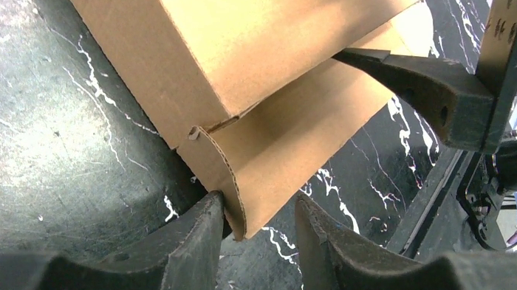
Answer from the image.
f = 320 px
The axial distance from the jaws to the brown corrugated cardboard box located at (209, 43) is 2.2cm.
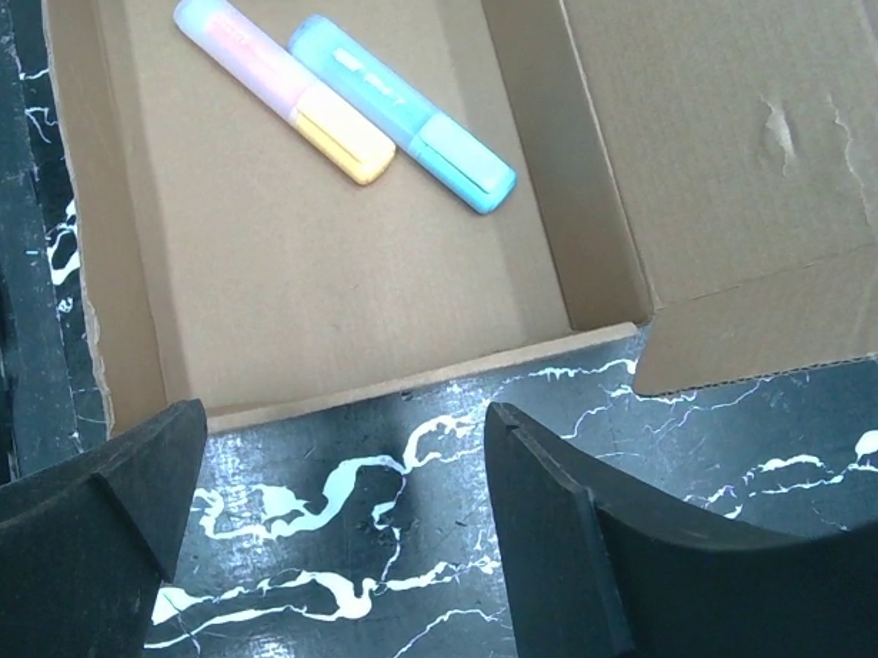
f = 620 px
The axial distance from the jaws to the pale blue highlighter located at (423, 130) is 15.7cm.
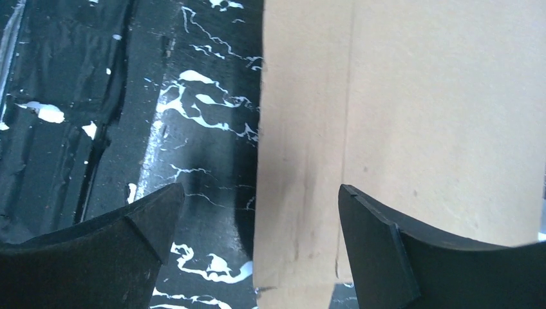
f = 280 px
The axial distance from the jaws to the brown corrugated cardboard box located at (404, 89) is 7.6cm.
